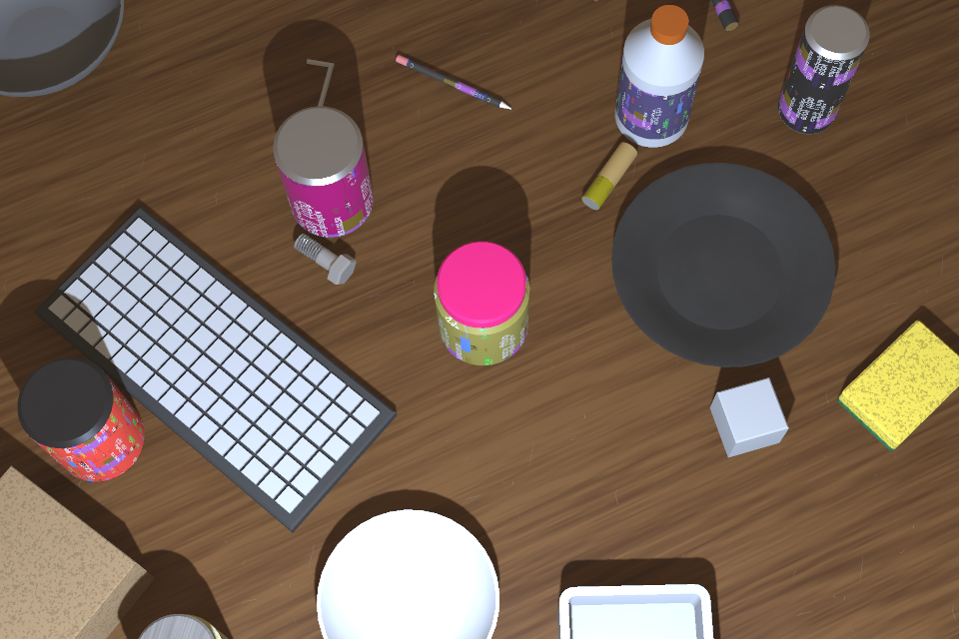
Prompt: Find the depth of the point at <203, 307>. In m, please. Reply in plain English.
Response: It's about 1.215 m away.

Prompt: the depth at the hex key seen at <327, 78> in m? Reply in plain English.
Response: Somewhere near 1.309 m.

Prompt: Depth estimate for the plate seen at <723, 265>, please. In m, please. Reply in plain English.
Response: The camera is 1.235 m from the plate seen at <723, 265>.

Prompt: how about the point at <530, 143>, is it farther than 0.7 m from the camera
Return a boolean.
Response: true

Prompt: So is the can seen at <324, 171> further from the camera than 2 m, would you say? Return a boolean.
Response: false

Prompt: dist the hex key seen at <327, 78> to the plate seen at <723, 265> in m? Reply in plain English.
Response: Around 0.402 m, point to point.

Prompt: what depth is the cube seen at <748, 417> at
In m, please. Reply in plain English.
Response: Maybe 1.142 m.

